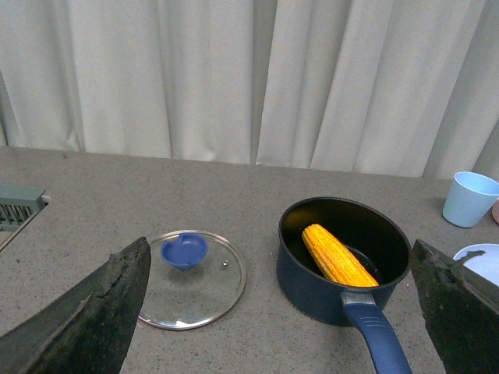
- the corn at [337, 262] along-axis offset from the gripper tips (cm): 21.9
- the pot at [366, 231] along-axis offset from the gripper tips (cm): 29.2
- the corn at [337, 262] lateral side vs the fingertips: right
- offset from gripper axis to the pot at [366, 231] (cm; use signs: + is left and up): (-16.6, -21.6)
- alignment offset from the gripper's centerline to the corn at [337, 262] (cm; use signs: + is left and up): (-10.2, -20.9)
